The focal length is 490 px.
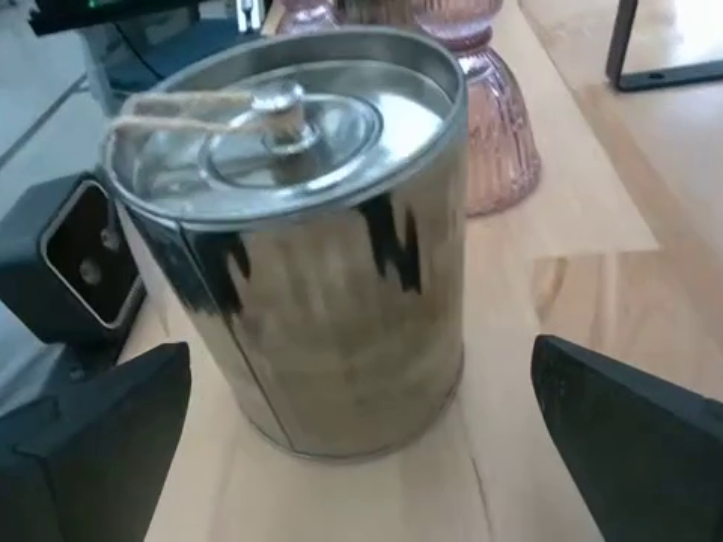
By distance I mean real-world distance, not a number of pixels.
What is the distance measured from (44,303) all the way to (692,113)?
0.281 meters

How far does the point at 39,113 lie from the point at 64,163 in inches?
27.35

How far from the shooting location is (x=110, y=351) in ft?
0.574

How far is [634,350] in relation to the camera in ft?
0.505

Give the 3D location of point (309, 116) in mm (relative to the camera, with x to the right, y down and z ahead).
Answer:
(-11, -31, 99)

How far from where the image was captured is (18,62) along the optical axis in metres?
3.025

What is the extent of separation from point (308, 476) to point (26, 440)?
0.093 meters

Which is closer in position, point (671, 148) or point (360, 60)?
point (360, 60)

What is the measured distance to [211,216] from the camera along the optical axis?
3.12 inches

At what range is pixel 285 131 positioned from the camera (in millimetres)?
93

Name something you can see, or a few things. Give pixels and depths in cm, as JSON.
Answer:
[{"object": "silver tin holder", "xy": [292, 240], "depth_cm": 8.0}]

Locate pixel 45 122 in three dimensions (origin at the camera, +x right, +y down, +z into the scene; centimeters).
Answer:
(-155.9, -73.5, 227.4)

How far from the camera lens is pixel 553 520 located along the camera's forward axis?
124mm

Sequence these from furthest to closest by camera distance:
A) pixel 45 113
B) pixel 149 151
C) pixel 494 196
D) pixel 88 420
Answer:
1. pixel 45 113
2. pixel 494 196
3. pixel 149 151
4. pixel 88 420

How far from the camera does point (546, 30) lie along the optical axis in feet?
1.052

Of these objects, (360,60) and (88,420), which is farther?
(360,60)

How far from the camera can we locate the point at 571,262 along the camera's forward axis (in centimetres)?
18.2

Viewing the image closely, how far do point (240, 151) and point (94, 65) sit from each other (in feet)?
5.584
